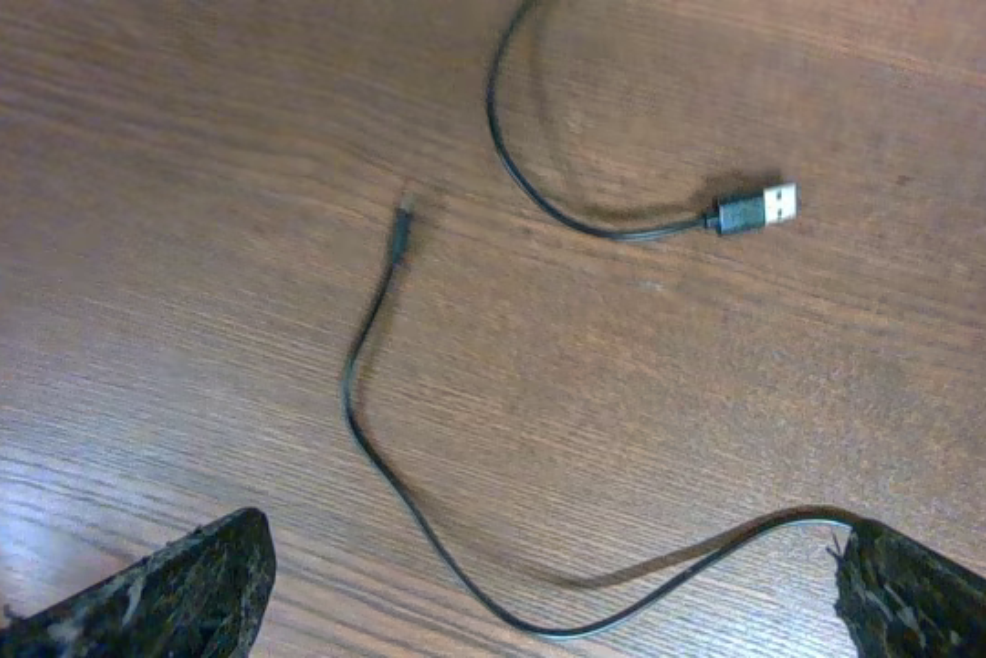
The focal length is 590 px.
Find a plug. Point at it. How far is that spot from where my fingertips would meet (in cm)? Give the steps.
Where the fingertips would meet: at (561, 546), depth ≈ 9.5 cm
Plug: at (753, 211), depth ≈ 21.4 cm
Forward = object depth − fingertip depth = 21.4 − 9.5 = 11.9 cm
Right of the fingertips ≈ 6.9 cm
Down from the fingertips ≈ -7.7 cm
Total distance = √(forward² + right² + down²) = √(11.9² + 6.9² + (-7.7)²) = 15.8 cm
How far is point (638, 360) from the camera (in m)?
0.23
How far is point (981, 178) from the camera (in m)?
0.22
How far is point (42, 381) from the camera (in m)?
0.24
